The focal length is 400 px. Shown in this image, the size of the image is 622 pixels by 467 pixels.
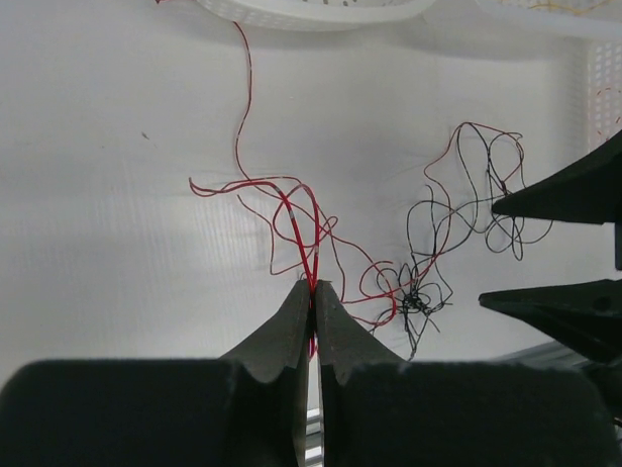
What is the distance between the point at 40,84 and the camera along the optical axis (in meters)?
0.30

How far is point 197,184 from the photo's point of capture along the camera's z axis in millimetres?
345

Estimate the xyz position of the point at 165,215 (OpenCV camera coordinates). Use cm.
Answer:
(-12.3, -1.5, 33.7)

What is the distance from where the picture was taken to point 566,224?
0.52 metres

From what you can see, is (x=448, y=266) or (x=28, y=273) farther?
(x=448, y=266)

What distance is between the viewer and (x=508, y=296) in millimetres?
245

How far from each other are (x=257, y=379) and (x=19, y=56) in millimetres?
360

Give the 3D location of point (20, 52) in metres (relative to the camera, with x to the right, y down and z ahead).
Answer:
(-0.214, -0.133, 0.295)

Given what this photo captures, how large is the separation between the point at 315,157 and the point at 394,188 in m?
0.09

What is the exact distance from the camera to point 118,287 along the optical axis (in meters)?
0.33

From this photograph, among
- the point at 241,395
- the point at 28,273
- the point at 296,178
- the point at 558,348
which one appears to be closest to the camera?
the point at 241,395

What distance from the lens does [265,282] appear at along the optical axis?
1.216 ft

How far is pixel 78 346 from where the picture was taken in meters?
0.32

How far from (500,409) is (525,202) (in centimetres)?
28.5

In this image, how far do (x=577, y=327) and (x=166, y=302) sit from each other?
0.994 ft

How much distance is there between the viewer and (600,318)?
215 millimetres

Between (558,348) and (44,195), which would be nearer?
(44,195)

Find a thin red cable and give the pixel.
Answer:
(245, 114)
